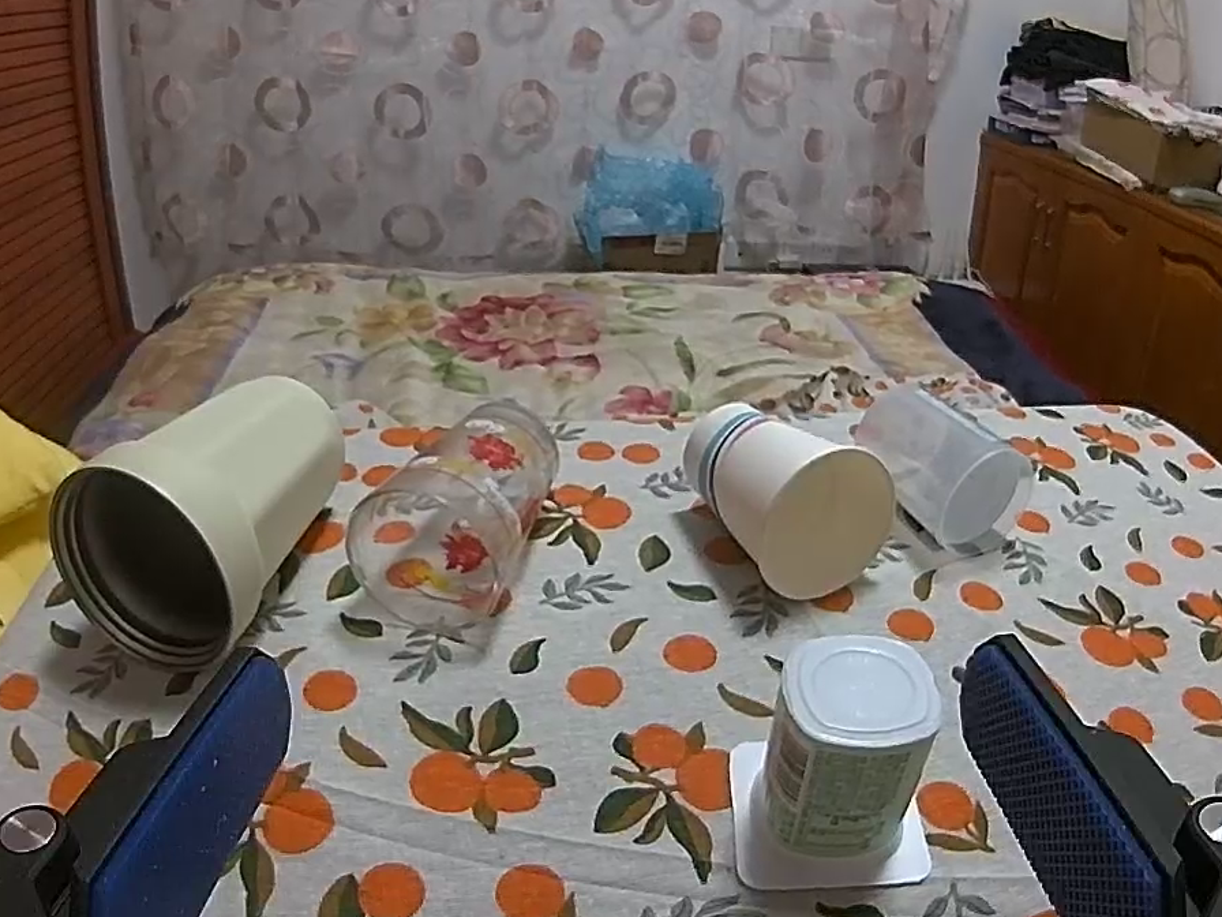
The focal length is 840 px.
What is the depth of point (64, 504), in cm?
27.3
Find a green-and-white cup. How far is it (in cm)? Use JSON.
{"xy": [851, 749], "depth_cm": 20.6}
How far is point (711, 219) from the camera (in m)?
2.134
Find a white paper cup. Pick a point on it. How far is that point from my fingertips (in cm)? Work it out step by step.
Where the fingertips would meet: at (626, 632), depth: about 13.1 cm
White paper cup: at (787, 497), depth: about 32.7 cm
Forward = object depth - fingertip depth = 32.7 - 13.1 = 19.6 cm
Right of the fingertips: about 6.4 cm
Down from the fingertips: about -0.2 cm
Distance = sqrt(forward^2 + right^2 + down^2) = sqrt(19.6^2 + 6.4^2 + (-0.2)^2) = 20.6 cm
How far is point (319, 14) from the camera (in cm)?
189.4
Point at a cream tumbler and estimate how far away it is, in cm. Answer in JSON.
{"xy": [194, 524], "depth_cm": 26.0}
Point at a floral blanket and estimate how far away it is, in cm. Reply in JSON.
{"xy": [576, 333], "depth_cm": 133.3}
